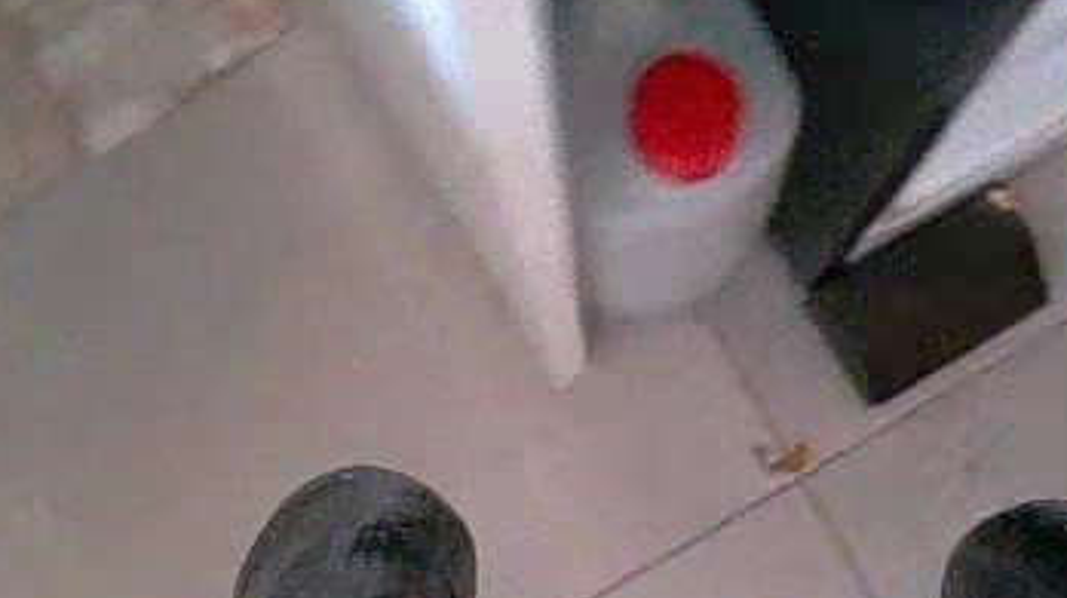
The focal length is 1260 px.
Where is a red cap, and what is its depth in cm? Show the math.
Position in the image: (688, 111)
Edges: (685, 53), (685, 182)
Apparent size = 182 - 53 = 129 px
True size: about 4.5 cm
Depth = focal length * true size / apparent size = 1260 * 4.5 / 129 = 44.0 cm
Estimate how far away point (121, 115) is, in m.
0.690
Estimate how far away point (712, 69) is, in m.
0.443
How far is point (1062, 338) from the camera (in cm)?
67.2
